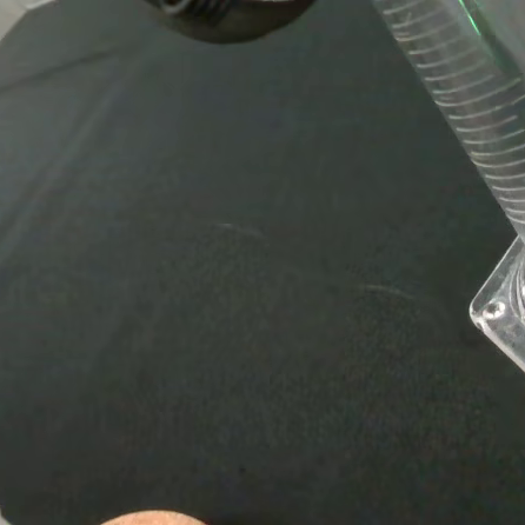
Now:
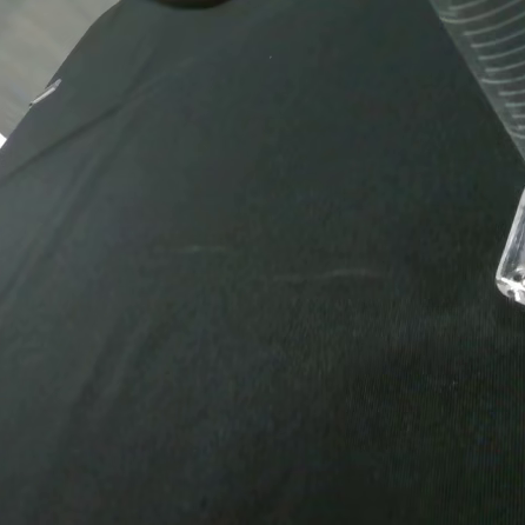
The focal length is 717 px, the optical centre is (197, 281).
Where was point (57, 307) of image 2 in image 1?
[75, 249]
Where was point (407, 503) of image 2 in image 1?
[430, 504]
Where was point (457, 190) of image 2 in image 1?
[490, 236]
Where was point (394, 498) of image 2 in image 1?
[419, 498]
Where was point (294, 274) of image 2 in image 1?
[331, 278]
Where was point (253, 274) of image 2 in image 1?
[289, 267]
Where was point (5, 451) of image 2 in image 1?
[28, 382]
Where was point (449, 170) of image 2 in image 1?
[484, 214]
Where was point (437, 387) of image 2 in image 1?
[461, 412]
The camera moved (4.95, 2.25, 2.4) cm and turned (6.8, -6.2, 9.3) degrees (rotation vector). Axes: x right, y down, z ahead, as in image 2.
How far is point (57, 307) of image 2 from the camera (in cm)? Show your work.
Match in image 1: (75, 249)
Lens distortion: small
Without the rotation = (75, 249) rotated by (-6.8, 6.2, -9.3) degrees = (157, 348)
Shift in x = 157 - 57 = 100 px
Pixels from centre = 157 - 197 = -40 px
Depth = (focal length · move right - pixels from centre · move ahead) / shift = (717 · 4.95 - (-40) · 2.4) / 100 = (3549.15 - (-96)) / 100 = 3645.15 / 100 = 36.5 cm
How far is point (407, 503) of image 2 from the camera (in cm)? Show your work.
Match in image 1: (430, 504)
Lens distortion: small
Without the rotation = (430, 504) rotated by (-6.8, 6.2, -9.3) degrees = (576, 562)
Shift in x = 576 - 407 = 169 px
Pixels from centre = 576 - 197 = 379 px
Depth = (focal length · move right - pixels from centre · move ahead) / shift = (717 · 4.95 - 379 · 2.4) / 169 = (3549.15 - 909.6) / 169 = 2639.55 / 169 = 15.6 cm
